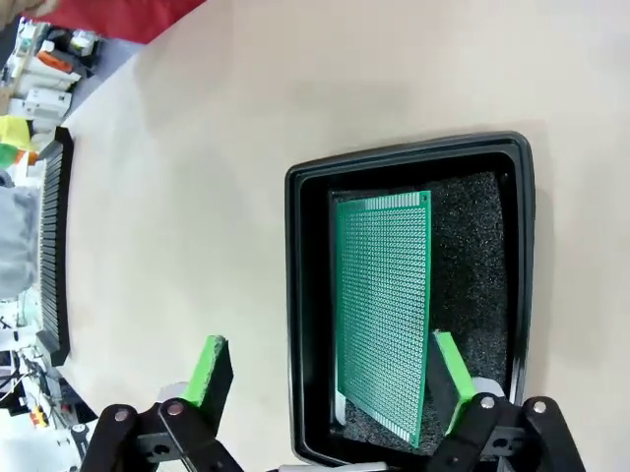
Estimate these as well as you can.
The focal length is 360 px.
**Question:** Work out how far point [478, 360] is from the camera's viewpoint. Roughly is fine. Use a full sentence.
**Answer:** As far as I can tell, point [478, 360] is 0.16 m from the camera.

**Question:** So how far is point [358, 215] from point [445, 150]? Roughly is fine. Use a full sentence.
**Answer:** The distance separating point [358, 215] and point [445, 150] is roughly 0.07 m.

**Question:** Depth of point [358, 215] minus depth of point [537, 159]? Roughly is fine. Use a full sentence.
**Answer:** How much farther point [358, 215] is than point [537, 159] from the camera: 0.05 m.

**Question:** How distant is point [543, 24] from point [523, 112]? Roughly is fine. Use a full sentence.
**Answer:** In the real scene, point [523, 112] and point [543, 24] are separated by 0.06 m, point to point.

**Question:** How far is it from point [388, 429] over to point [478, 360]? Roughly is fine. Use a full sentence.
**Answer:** As the crow flies, point [388, 429] to point [478, 360] is 0.07 m.

